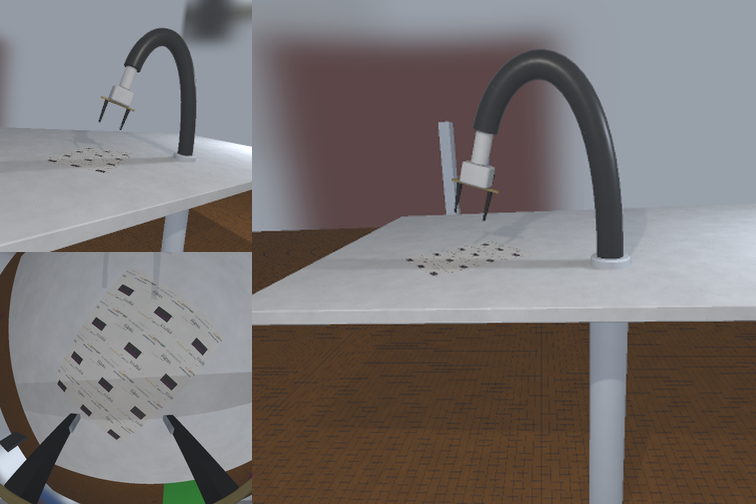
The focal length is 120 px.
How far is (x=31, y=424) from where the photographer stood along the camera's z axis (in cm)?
33.3

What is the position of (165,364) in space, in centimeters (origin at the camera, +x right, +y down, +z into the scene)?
(6.3, -2.2, 18.4)

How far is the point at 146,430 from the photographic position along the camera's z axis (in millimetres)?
217

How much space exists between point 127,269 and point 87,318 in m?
0.123

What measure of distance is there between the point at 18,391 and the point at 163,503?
4.999 ft

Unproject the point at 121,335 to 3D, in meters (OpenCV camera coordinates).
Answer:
(-0.008, -0.071, 0.192)

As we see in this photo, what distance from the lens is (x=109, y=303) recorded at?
0.603ft

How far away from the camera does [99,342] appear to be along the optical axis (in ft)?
0.667

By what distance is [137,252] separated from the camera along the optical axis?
14.5 cm

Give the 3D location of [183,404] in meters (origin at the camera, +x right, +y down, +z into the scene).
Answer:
(0.099, 0.046, 0.190)

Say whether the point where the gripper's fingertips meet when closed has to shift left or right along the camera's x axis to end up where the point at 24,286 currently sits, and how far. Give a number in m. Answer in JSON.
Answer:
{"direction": "left", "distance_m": 0.355}

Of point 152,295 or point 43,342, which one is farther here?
point 43,342

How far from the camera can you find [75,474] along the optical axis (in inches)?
66.30

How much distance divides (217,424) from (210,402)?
0.190 ft

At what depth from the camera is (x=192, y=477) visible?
218mm

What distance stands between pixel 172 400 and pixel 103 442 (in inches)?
7.19

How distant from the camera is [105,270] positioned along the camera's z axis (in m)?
0.170

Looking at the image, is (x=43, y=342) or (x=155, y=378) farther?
(x=43, y=342)

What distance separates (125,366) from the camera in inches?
7.91

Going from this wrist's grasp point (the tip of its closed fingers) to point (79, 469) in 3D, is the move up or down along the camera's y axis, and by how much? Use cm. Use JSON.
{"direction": "down", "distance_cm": 28.9}

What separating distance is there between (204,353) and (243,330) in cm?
10.4

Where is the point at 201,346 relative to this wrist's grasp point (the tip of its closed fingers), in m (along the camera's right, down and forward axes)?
(0.124, -0.083, 0.071)

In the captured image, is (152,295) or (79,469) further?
(79,469)

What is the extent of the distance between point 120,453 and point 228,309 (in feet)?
1.227

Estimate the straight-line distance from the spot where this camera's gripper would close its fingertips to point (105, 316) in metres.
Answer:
0.175
